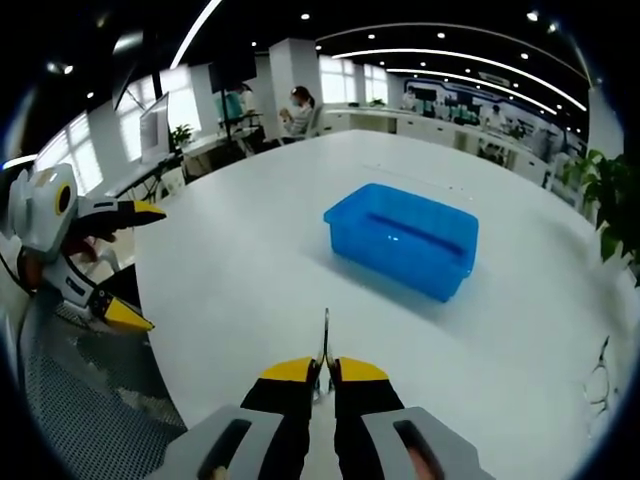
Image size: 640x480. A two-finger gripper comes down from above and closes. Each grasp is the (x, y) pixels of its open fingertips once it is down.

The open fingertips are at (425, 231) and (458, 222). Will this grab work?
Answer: Yes

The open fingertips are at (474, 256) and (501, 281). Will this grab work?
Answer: No

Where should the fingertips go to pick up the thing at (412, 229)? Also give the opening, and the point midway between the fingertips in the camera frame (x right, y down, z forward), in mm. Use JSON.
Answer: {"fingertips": [[451, 252], [481, 278]], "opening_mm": 47, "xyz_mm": [158, 10, 194]}

